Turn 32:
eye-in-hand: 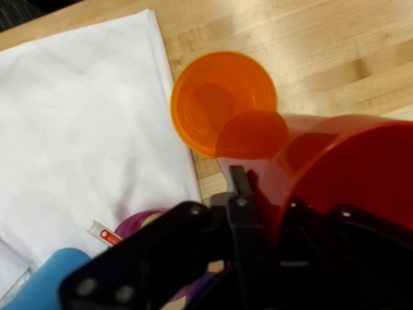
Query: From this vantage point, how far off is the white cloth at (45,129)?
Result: Close to 396 millimetres.
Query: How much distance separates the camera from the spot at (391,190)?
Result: Somewhere near 188 millimetres.
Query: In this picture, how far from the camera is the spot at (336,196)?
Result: 200 millimetres.
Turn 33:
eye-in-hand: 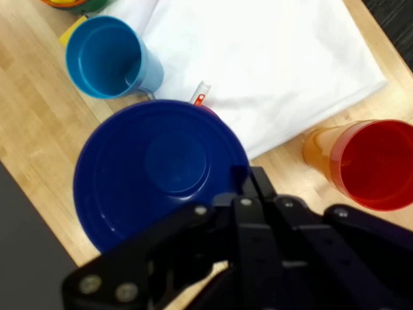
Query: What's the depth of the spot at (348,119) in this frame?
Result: The spot at (348,119) sits about 484 millimetres away.
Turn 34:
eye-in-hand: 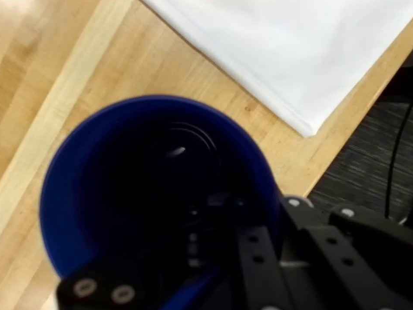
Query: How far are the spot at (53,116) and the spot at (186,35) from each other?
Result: roughly 156 millimetres
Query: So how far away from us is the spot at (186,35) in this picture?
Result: 305 millimetres from the camera.
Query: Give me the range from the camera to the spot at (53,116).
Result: It's about 317 millimetres away.
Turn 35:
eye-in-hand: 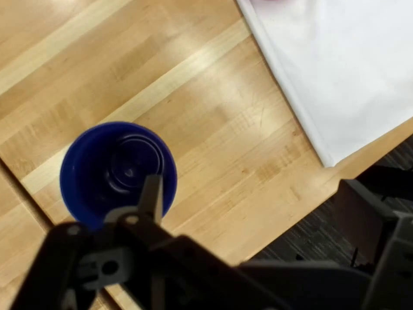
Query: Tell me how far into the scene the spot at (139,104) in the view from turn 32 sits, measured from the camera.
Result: Looks like 398 millimetres.
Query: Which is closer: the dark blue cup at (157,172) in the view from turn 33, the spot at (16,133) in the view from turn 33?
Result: The dark blue cup at (157,172) in the view from turn 33.
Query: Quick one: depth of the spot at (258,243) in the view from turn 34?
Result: Maybe 95 millimetres.
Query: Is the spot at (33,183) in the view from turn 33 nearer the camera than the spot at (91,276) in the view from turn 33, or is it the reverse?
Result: Going with the spot at (91,276) in the view from turn 33.
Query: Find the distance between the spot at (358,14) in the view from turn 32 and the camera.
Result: It's roughly 407 millimetres from the lens.
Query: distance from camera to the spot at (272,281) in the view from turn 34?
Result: Its depth is about 77 millimetres.
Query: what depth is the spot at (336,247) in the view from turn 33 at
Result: That's 95 millimetres.
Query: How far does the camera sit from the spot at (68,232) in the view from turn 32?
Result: Around 417 millimetres.
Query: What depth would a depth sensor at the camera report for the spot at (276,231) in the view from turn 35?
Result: Roughly 474 millimetres from the viewpoint.
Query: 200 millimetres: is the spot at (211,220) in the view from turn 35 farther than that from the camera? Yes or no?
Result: Yes
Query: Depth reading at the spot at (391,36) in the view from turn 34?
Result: That's 321 millimetres.
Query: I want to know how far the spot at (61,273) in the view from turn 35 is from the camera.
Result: Around 84 millimetres.
